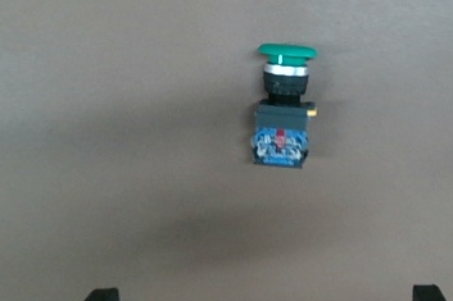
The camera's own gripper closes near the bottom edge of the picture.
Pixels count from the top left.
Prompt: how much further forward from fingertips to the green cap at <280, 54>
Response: 0.156 meters

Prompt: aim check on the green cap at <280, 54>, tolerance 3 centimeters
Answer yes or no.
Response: no

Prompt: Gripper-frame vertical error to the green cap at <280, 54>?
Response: up: 0.080 meters

